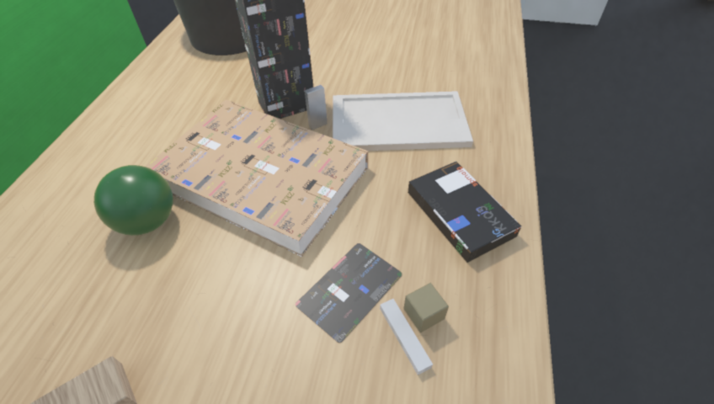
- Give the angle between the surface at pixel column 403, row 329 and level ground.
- Roughly 0 degrees
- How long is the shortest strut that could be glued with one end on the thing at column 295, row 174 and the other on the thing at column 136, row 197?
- Roughly 0.006m
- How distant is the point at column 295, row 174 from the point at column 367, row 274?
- Roughly 0.128m
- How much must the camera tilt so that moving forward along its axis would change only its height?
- Roughly 40 degrees
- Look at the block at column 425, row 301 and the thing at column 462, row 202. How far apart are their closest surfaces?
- Roughly 0.052m
